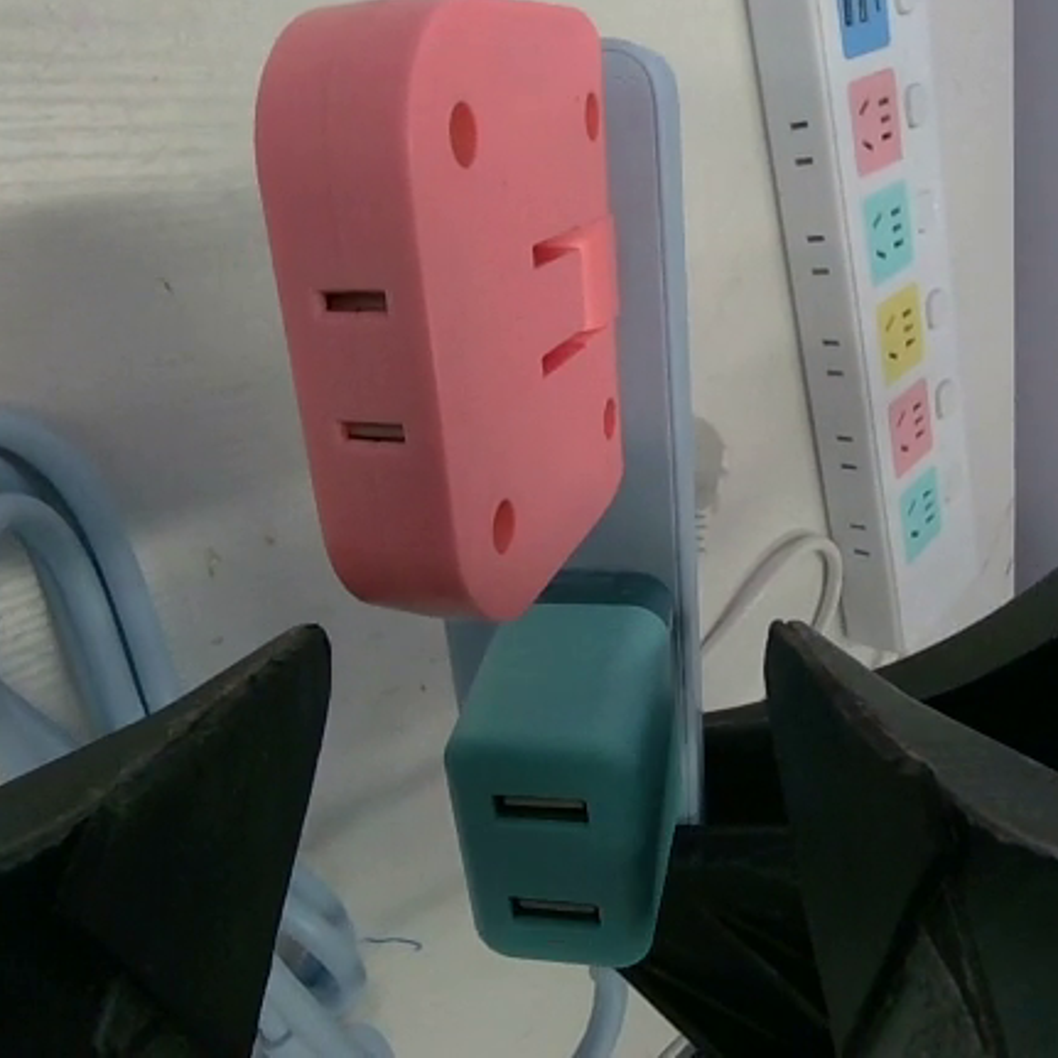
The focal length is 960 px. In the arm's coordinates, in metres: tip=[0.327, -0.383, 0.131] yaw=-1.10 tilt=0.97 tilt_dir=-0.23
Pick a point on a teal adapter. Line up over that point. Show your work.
Teal adapter: pixel (563, 757)
Going straight down, the gripper lands at: (549, 634)
Offset right in the image ≈ -0.018 m
Offset up in the image ≈ -0.007 m
Image right, in the arm's axes = (cos(yaw), sin(yaw)) = (cos(-1.10), sin(-1.10)) = (0.454, -0.891)
Image up, in the arm's axes = (-sin(yaw), cos(yaw)) = (0.891, 0.454)
Move = offset right × image right + offset up × image up = -0.018 × (0.454, -0.891) + (-0.007) × (0.891, 0.454) = (-0.014, 0.013) m
Goal = tip + move = (0.327, -0.383) + (-0.014, 0.013) = (0.313, -0.370) m
Distance to move = √((-0.014)² + 0.013²) = 0.019 m
Lined up already (within 0.02 m)? 0.019 < 0.02, so yes
